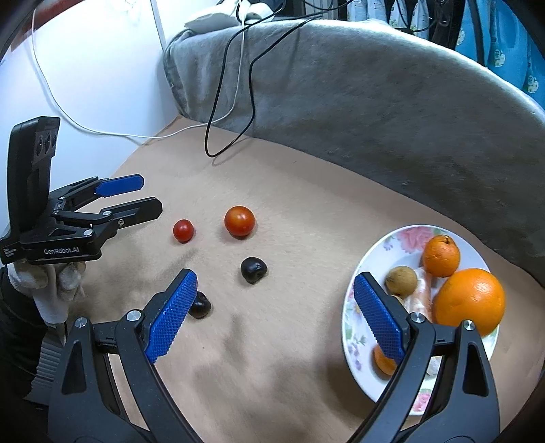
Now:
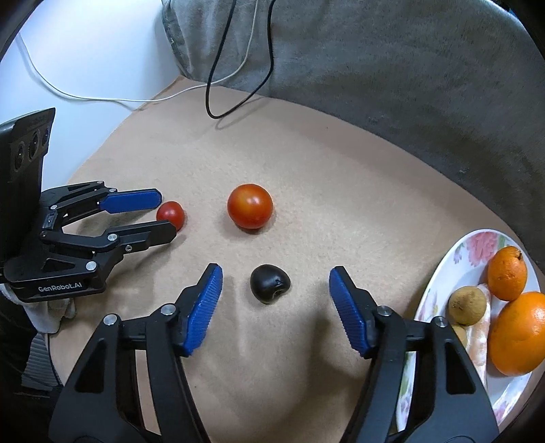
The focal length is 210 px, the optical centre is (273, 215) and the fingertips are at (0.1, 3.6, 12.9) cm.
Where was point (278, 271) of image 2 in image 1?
[259, 261]
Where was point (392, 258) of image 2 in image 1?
[339, 250]
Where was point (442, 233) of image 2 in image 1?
[383, 231]
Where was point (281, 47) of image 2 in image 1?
[260, 99]
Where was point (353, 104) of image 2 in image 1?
[315, 141]
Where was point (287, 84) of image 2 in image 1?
[266, 127]
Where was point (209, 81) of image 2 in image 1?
[208, 125]
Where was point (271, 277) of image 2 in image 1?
[254, 264]
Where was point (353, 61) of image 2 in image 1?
[312, 110]
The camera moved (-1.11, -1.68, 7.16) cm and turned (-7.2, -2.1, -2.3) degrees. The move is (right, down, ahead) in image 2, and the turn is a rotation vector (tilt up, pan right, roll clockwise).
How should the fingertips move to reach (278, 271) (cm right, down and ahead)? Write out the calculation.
Match in image 1: (259, 261)
Lens distortion: small
Without the rotation = (259, 261) rotated by (7.2, 2.1, 2.3) degrees = (266, 233)
Parallax in y = 233 - 271 = -38 px
Pixels from centre = 233 - 215 = 18 px
Depth = (focal length * move down - pixels from centre * move ahead) / parallax = (210 * (-1.68) - 18 * 7.16) / (-38) = (-352.8 - 128.88) / (-38) = -481.68 / (-38) = 12.7 cm
Right of the camera = (x - centre x) * depth / focal length = (278 - 273) * 12.7 / 210 = 0.3 cm
Down from the camera = (y - centre y) * depth / focal length = (271 - 215) * 12.7 / 210 = 3.4 cm
Offset = (right, down, depth) - fingertips = (0.3, 3.4, 12.7) - (0.1, 3.6, 12.9) = (0.2, -0.2, -0.2) cm
If I closed now, would that point be between the fingertips? yes
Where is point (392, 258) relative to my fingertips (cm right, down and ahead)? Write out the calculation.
Match in image 1: (339, 250)
Lens distortion: too large to triangulate
Depth: about 12.9 cm
Right of the camera: about 8.4 cm
Down from the camera: about 3.1 cm
Offset = (right, down, depth) - fingertips = (8.4, 3.1, 12.9) - (0.1, 3.6, 12.9) = (8.3, -0.5, 0.0) cm
If I closed now, would that point be between the fingertips? no
